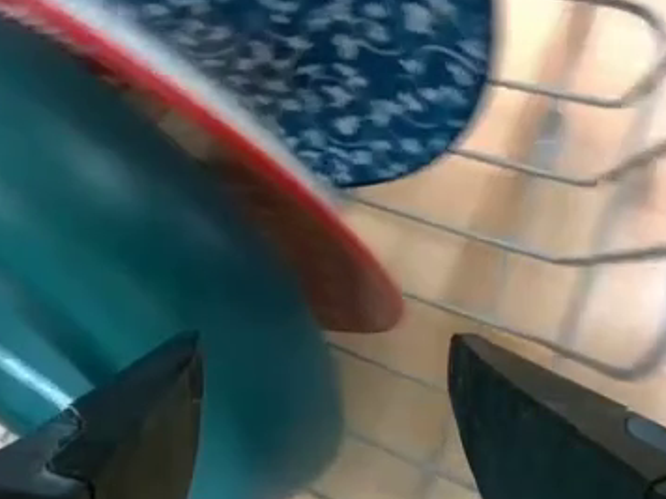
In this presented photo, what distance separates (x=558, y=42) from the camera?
22.9 cm

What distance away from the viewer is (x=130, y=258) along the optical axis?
11.6cm

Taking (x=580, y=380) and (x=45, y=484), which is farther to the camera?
(x=580, y=380)

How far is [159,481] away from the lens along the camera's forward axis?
76mm

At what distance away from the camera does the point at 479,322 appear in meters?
0.227

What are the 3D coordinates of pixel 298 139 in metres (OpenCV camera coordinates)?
(-0.013, -0.039, 0.216)

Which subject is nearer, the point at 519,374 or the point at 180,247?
the point at 519,374

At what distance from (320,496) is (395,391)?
51 millimetres

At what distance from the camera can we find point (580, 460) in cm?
7.2

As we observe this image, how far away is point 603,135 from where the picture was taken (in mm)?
222

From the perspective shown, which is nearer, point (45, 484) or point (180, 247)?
point (45, 484)

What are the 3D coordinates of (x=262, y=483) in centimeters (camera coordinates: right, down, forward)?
(-1.8, 5.9, 15.3)

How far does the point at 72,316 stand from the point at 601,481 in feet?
0.330

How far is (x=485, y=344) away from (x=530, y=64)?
16.0 cm

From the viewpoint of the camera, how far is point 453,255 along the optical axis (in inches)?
9.13

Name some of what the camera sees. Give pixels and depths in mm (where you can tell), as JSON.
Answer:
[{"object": "teal bowl", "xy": [43, 303], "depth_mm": 123}, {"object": "red-rimmed plate", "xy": [231, 135]}]

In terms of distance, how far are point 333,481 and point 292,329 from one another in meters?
0.122

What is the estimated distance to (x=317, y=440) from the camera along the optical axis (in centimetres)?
15.6
